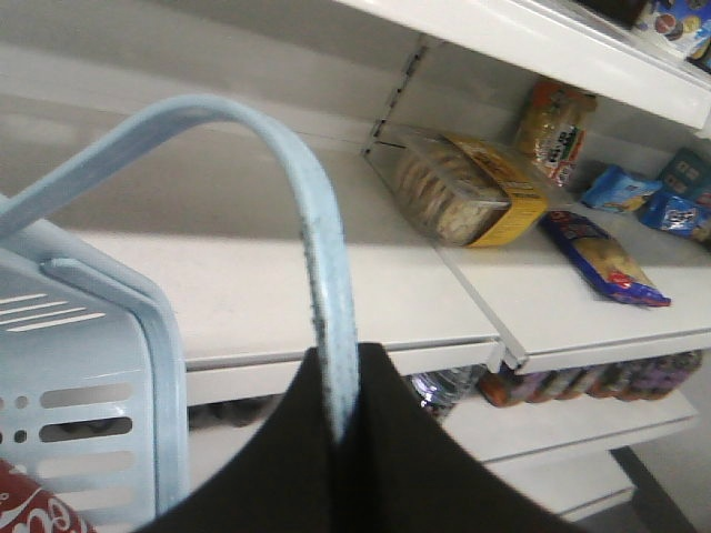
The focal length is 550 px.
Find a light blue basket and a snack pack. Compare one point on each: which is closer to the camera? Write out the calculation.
Light blue basket: at (90, 339), depth ≈ 27.5 cm
Snack pack: at (618, 191), depth ≈ 101.2 cm
Depths: 27.5 < 101.2
Answer: light blue basket
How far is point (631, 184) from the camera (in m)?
1.017
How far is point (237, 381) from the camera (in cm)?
43.2
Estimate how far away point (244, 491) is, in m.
0.066
